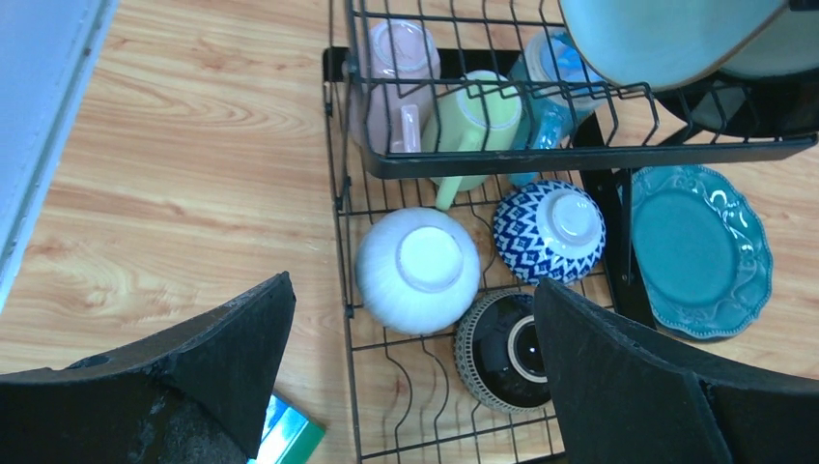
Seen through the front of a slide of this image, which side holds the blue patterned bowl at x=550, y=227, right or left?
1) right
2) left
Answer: 1) right
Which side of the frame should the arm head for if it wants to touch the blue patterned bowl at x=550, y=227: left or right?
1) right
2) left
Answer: 1) right
